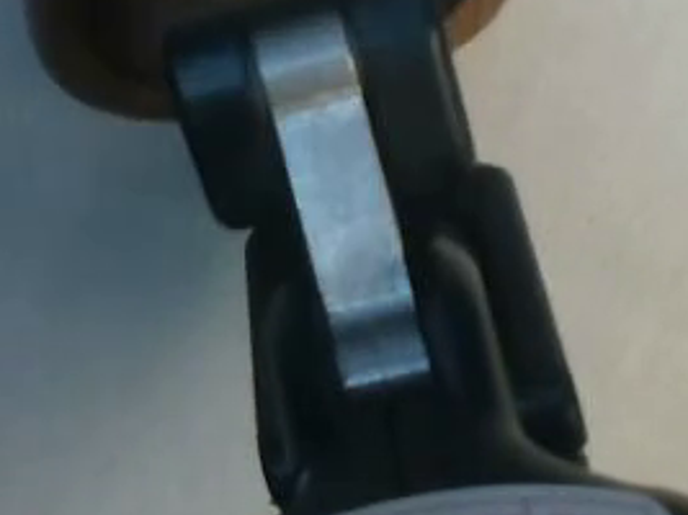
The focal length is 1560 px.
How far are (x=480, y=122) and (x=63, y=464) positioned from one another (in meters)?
0.108

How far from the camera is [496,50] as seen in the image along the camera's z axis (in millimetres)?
284

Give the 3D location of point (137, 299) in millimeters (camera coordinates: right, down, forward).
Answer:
(-39, 8, 296)

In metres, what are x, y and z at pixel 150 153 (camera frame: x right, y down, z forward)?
(-0.035, -0.019, 0.281)

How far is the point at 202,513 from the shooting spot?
326 millimetres

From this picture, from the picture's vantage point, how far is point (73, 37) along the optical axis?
0.238 metres

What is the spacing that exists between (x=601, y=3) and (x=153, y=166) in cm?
8.4

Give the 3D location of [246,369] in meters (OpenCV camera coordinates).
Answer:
(-0.019, 0.022, 0.309)

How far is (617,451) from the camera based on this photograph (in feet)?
1.108

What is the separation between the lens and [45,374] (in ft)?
0.988

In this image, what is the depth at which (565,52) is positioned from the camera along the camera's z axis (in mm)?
287

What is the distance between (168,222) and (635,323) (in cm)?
9.7

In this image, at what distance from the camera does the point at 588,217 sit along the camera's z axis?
306mm

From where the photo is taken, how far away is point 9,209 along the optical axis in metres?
0.281

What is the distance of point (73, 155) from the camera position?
27.8 cm

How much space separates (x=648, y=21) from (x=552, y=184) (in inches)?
1.35
